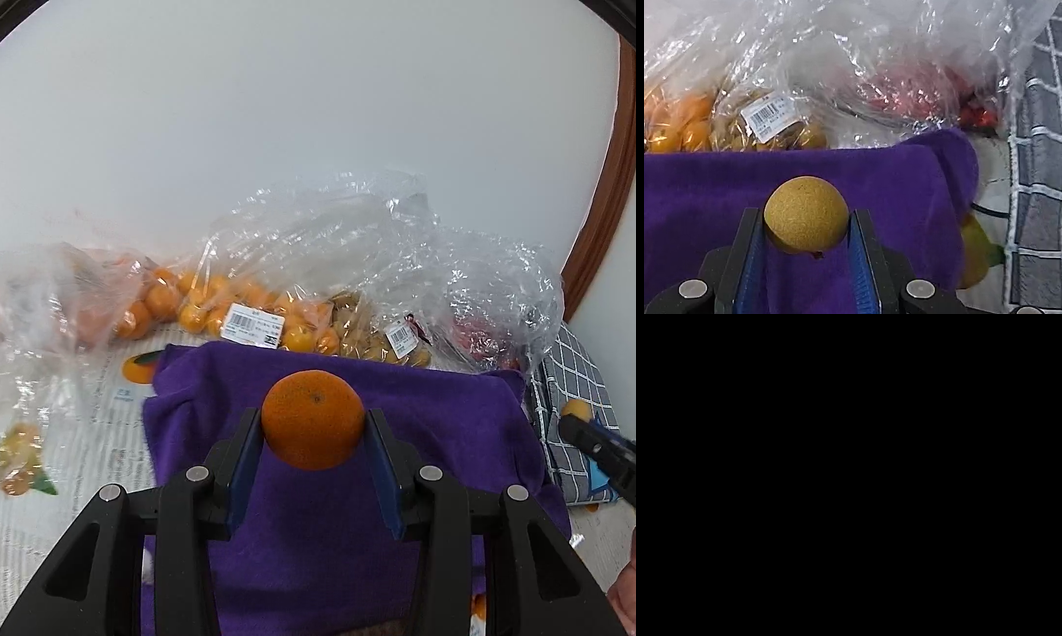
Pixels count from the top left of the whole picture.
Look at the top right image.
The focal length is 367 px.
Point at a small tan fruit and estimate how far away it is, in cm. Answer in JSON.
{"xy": [807, 213], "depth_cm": 11.1}
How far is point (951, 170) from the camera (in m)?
0.244
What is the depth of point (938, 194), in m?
0.225
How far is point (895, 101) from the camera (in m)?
0.299
